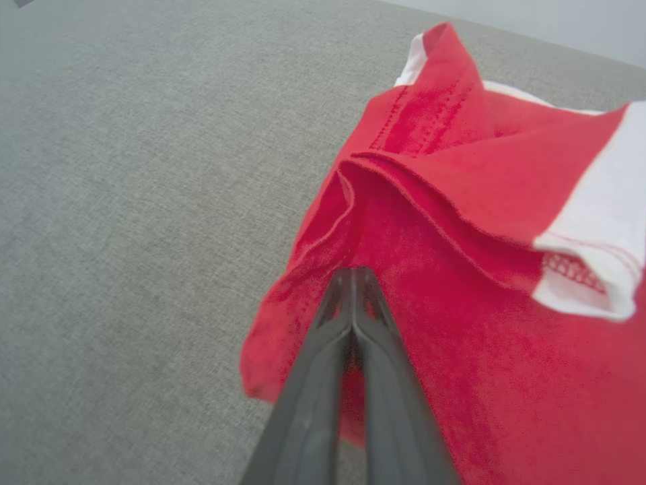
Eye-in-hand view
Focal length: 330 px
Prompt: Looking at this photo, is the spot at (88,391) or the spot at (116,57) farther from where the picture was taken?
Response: The spot at (116,57).

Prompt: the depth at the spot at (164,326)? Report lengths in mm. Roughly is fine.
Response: 155 millimeters.

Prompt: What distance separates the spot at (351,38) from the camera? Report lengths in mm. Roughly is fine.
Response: 255 millimeters.

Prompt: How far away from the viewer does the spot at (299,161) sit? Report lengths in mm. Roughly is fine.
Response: 190 millimeters.

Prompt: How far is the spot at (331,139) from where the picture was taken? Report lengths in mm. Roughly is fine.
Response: 194 millimeters.

